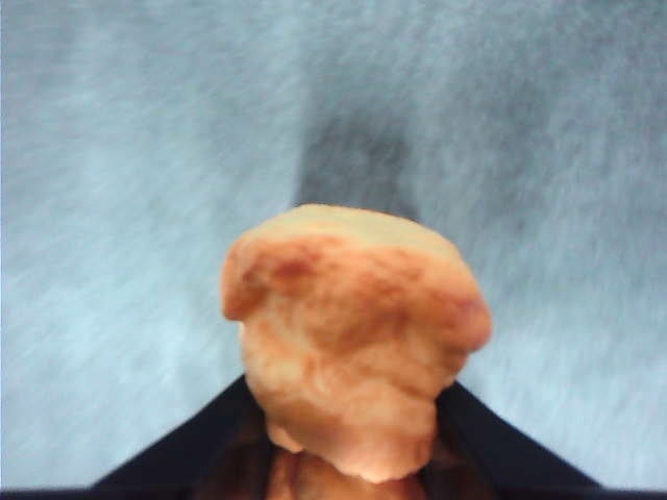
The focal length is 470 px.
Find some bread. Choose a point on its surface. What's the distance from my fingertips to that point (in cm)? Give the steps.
Where the fingertips would meet: pixel (345, 361), depth ≈ 12.3 cm
Bread: pixel (354, 349), depth ≈ 7.9 cm
Forward = object depth - fingertip depth = 7.9 - 12.3 = -4.4 cm
Right of the fingertips ≈ 0.1 cm
Down from the fingertips ≈ -1.3 cm
Distance = √(forward² + right² + down²) = √((-4.4)² + 0.1² + (-1.3)²) = 4.6 cm
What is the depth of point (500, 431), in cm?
8.0
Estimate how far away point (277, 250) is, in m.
0.082
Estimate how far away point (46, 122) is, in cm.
13.4
